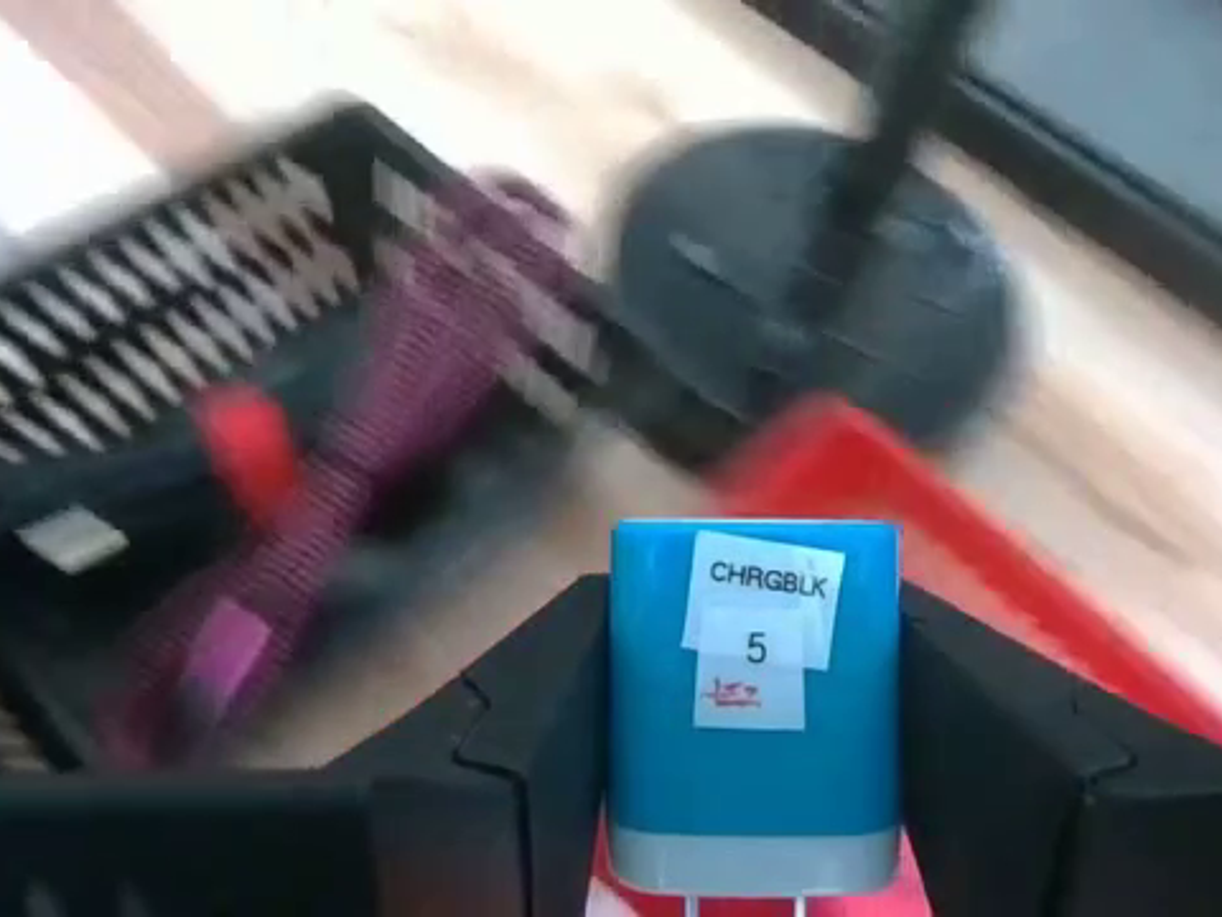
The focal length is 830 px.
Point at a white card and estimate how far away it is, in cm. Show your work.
Pixel: (752, 574)
Opposite edges: (690, 588), (833, 611)
Apparent size = √((833 − 690)² + (611 − 588)²) = 145 px
Real size ≈ 1.5 cm
Depth = focal length × real size / apparent size = 830 × 1.5 / 145 = 8.6 cm
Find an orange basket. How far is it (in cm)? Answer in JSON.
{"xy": [826, 467], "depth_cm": 17.9}
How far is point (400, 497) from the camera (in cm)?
19.2
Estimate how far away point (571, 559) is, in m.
0.211
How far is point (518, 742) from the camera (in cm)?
6.3
